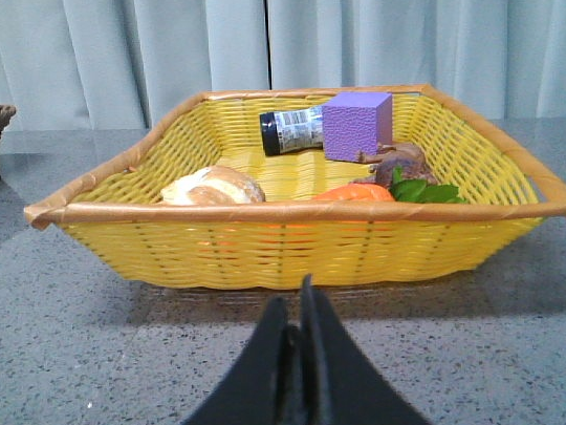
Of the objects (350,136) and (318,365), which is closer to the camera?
(318,365)

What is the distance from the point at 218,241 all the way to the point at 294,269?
0.046 m

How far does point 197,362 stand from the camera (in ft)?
0.894

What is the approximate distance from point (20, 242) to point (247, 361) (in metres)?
0.399

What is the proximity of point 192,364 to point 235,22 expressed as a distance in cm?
56.2

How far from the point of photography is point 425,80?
0.729m

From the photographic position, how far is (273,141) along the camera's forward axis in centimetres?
56.7

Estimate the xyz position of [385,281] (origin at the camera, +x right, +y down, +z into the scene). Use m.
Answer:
(0.066, 0.044, 0.332)

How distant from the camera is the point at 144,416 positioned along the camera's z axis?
24.0cm

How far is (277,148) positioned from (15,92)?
1.540ft

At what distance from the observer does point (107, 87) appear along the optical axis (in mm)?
772

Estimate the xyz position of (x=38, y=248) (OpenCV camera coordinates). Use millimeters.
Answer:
(-193, 28, 414)

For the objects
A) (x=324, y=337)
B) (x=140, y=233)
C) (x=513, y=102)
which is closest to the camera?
(x=324, y=337)

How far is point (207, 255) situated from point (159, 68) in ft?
1.797

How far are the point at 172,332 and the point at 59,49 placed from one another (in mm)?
614

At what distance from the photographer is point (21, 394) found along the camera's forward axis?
10.20 inches

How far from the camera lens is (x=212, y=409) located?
7.3 cm

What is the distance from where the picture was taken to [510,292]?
31.6 cm

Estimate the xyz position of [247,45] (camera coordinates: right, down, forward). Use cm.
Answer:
(-5.0, -23.7, 72.7)

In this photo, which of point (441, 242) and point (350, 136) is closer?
point (441, 242)

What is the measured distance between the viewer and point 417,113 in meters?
0.588

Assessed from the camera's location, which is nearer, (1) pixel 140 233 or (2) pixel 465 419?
(2) pixel 465 419

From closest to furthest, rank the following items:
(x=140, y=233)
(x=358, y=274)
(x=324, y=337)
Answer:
(x=324, y=337) < (x=140, y=233) < (x=358, y=274)
